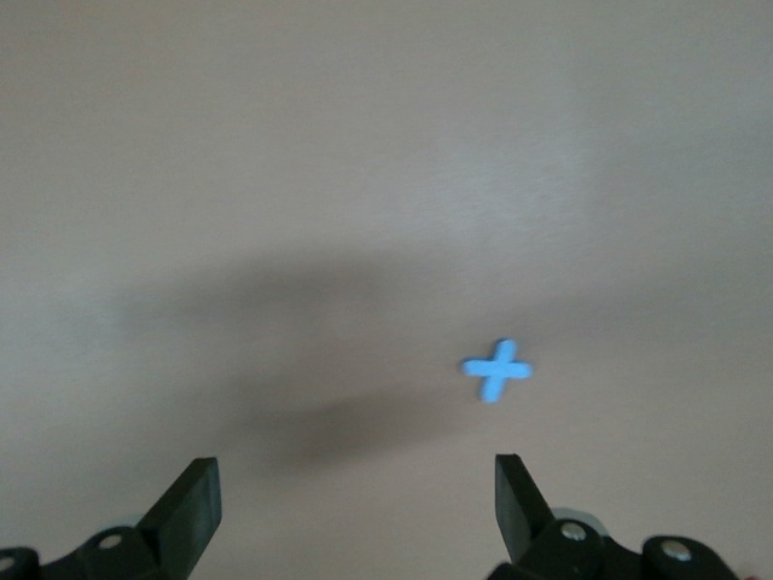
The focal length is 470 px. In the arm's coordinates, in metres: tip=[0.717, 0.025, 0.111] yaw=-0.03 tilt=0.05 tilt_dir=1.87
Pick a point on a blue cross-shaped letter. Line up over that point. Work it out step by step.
Blue cross-shaped letter: pixel (503, 367)
Where the gripper would land: (372, 379)
Error right in the image ≈ 0.077 m
Error up in the image ≈ 0.006 m
Image right, in the arm's axes = (cos(yaw), sin(yaw)) = (cos(-0.03), sin(-0.03)) = (1.000, -0.030)
Image up, in the arm's axes = (-sin(yaw), cos(yaw)) = (0.030, 1.000)
Move = error right × image right + error up × image up = 0.077 × (1.000, -0.030) + 0.006 × (0.030, 1.000) = (0.077, 0.004) m
Target = tip + move = (0.717, 0.025) + (0.077, 0.004) = (0.794, 0.029) m
Distance to move = √(0.077² + 0.004²) = 0.077 m
Lined up already (within 0.02 m)? 0.077 ≥ 0.02, so no
